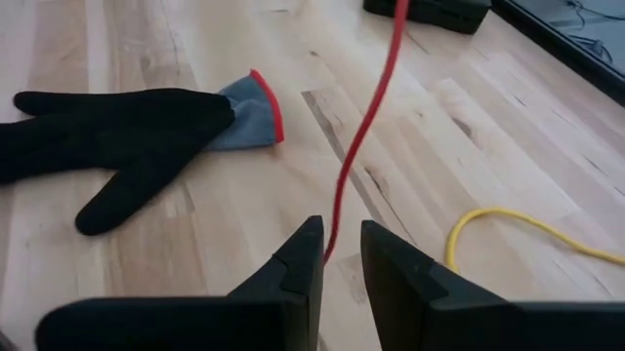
Measure how far the glove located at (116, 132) is from the gripper's fingertips. Report lengths in cm.
Answer: Around 20.5 cm, I'd say.
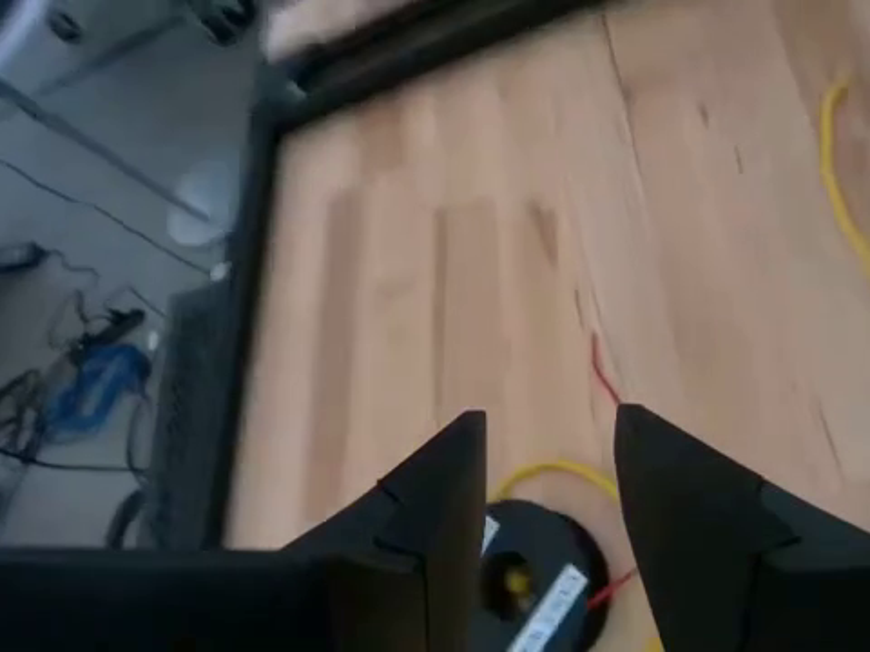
Measure how far the black puck located at (528, 571) is from the gripper's fingertips. Report lengths in cm.
Answer: Around 13.5 cm, I'd say.
